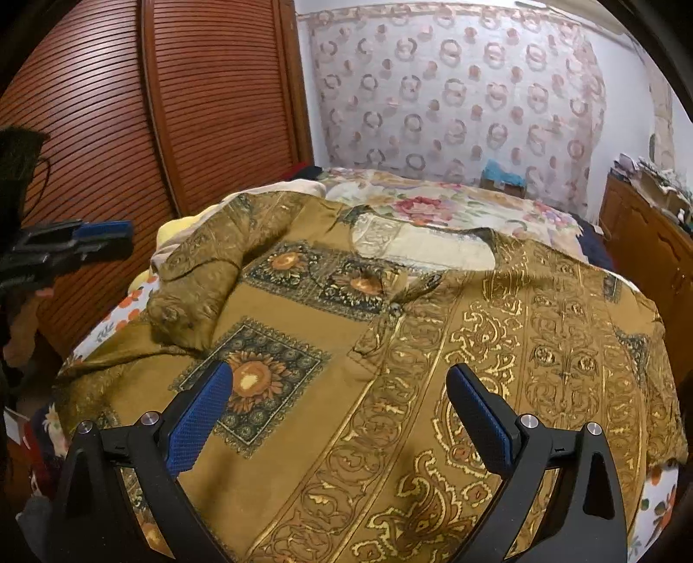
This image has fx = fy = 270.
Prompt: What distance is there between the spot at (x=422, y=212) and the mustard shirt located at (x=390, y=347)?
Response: ~94.6cm

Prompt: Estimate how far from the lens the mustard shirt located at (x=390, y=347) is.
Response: ~19.7cm

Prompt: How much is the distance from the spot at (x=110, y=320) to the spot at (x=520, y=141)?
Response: ~221.5cm

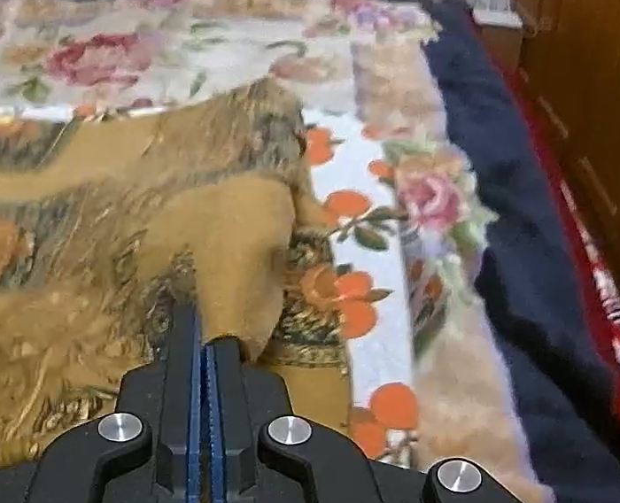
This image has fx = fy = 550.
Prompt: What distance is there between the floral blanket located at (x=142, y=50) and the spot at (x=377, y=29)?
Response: ~55.6cm

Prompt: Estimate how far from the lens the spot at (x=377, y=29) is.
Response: ~121.7cm

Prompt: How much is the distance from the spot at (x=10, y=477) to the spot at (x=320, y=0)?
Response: ~142.7cm

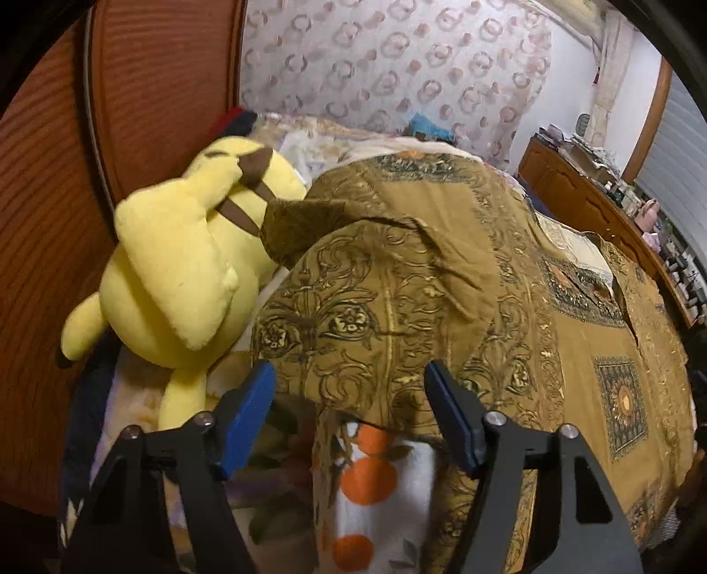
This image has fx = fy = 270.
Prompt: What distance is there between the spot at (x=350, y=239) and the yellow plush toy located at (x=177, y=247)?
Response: ~19.1cm

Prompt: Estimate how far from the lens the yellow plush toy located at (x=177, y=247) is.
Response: ~22.9cm

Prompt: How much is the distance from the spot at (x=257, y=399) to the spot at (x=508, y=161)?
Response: ~246.6cm

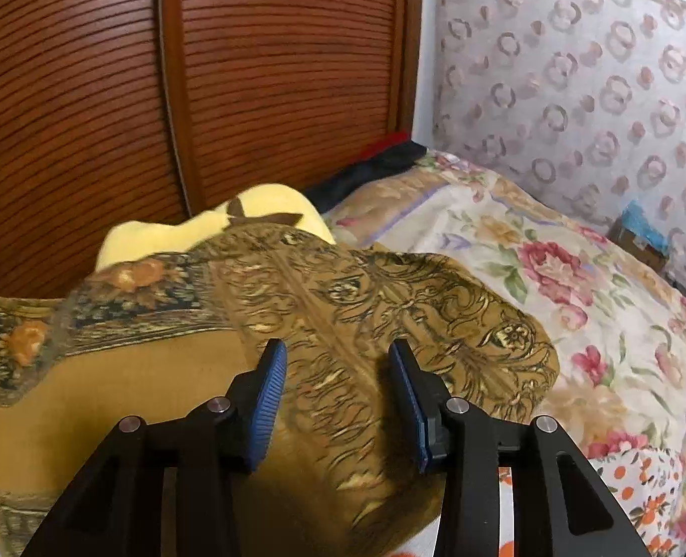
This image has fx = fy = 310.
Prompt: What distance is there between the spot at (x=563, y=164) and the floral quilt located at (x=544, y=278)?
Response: ~111.6cm

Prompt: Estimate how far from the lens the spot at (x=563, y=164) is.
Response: ~127.2cm

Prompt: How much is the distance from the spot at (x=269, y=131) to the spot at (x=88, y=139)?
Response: ~41.6cm

